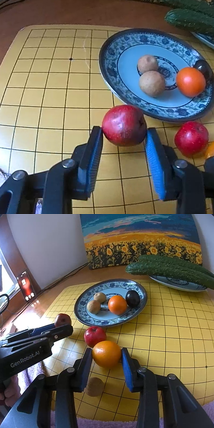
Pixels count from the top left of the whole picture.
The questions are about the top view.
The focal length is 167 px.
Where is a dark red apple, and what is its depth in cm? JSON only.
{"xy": [124, 124], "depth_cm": 10.6}
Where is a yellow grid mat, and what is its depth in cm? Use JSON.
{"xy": [42, 76], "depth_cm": 16.8}
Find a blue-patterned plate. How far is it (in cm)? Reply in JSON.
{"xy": [110, 68], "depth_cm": 18.0}
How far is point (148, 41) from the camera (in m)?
0.230
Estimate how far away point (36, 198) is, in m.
0.063
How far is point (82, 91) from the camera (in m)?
0.166
